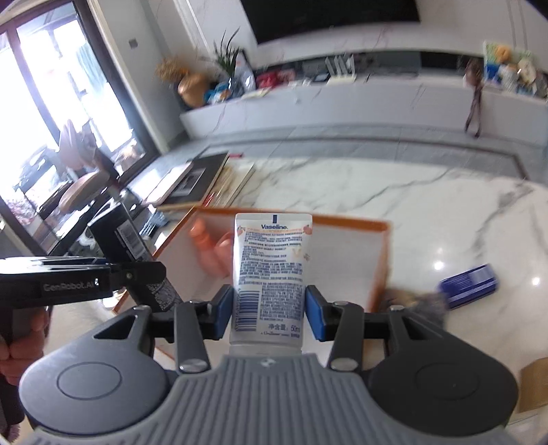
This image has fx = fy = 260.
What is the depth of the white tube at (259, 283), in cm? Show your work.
Real size ≈ 3.9 cm
Edges: (233, 282), (305, 285)
Apparent size = √((305 - 233)² + (285 - 282)²) = 72 px
Distance from the camera = focal length · real size / apparent size = 260 · 3.9 / 72 = 14.1 cm
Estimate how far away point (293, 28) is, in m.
1.363
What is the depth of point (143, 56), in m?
1.899
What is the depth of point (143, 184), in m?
2.081
